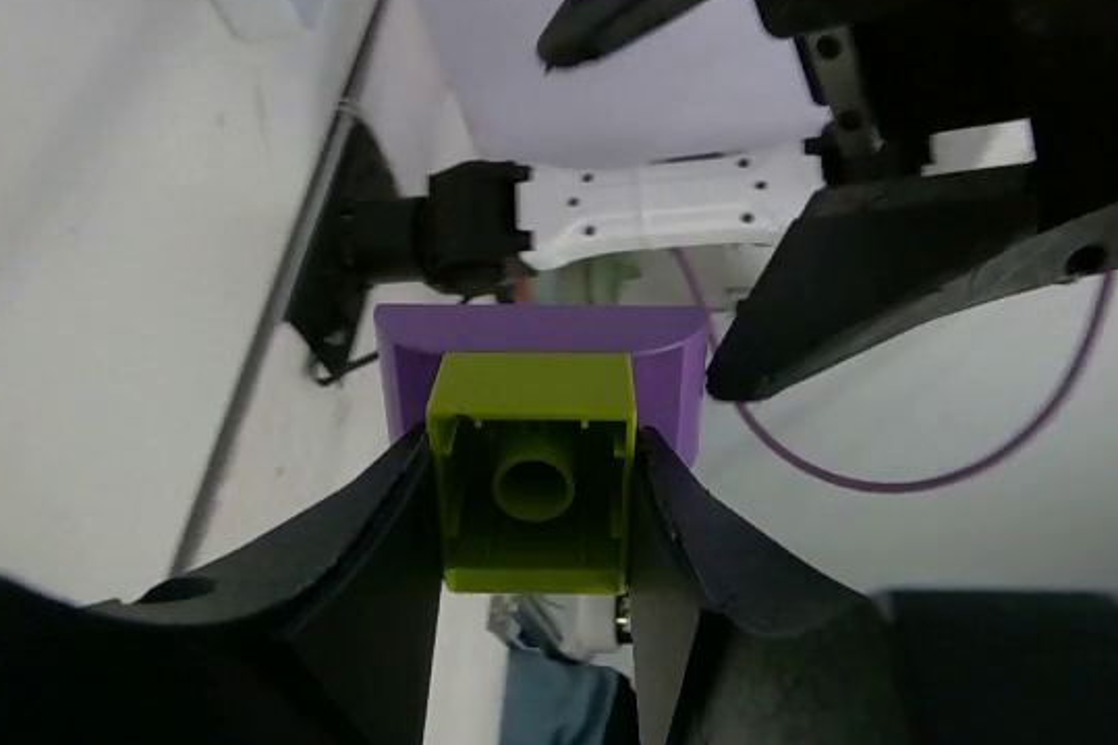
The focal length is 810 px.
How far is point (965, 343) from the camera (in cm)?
118.4
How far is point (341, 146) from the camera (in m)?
0.598
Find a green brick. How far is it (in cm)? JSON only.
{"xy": [534, 432], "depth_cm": 13.0}
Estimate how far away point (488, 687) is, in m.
0.896
